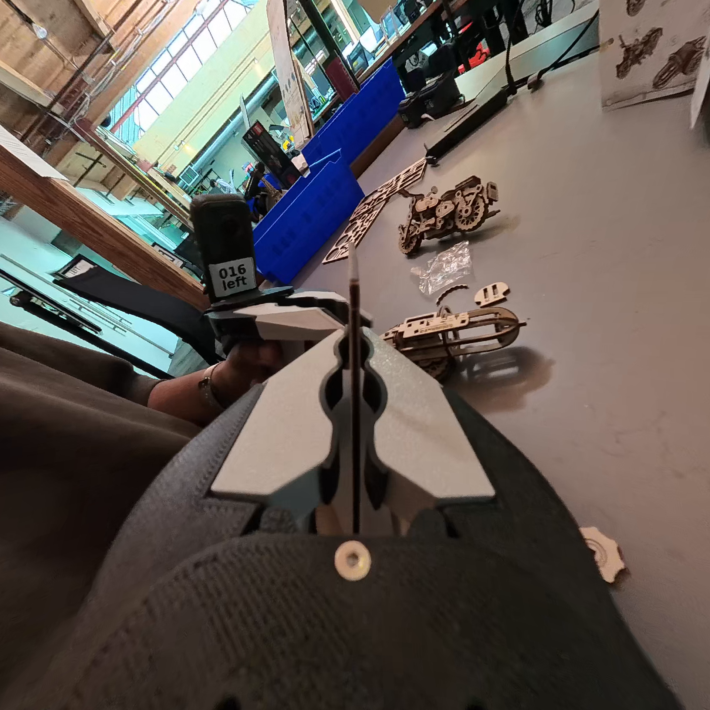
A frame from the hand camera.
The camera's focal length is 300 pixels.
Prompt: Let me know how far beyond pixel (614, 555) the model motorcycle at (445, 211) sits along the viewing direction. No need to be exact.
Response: I'd say 196 mm.

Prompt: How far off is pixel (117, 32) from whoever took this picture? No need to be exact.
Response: Maybe 4032 mm.

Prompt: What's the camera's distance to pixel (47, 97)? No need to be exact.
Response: That's 3905 mm.

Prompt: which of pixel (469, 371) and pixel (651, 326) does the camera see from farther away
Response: I'd go with pixel (469, 371).

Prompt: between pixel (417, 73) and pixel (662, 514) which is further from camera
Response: Pixel (417, 73) is farther.

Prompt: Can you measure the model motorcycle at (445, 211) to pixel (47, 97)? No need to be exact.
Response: That's roughly 6353 mm.

